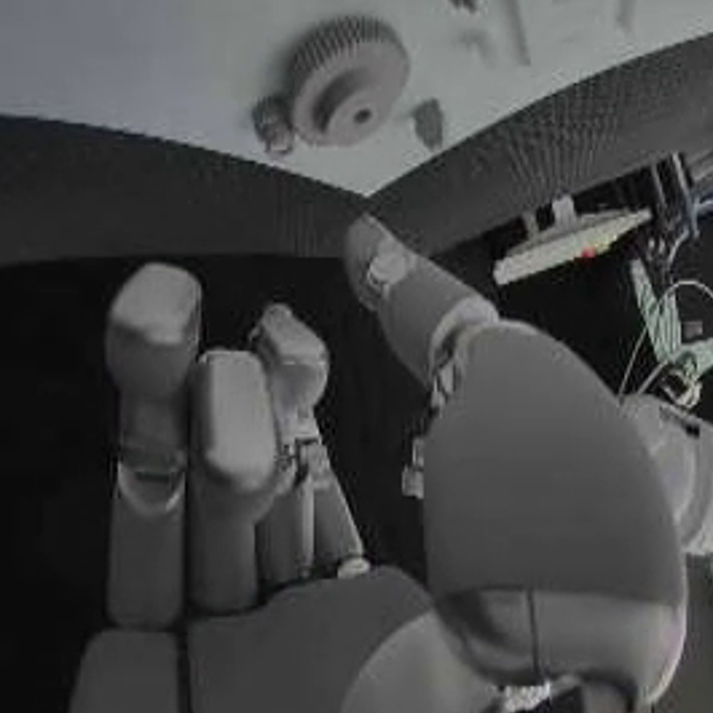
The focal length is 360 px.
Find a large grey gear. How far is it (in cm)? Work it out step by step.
Location: (352, 71)
Opposite edges: (295, 129), (392, 32)
Apparent size = sqrt((392 - 295)**2 + (129 - 32)**2) = 137 px
Real size ~ 5.6 cm
Depth = focal length * real size / apparent size = 360 * 5.6 / 137 = 14.7 cm
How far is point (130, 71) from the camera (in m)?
0.103
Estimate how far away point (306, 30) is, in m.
0.124
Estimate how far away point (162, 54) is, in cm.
10.4
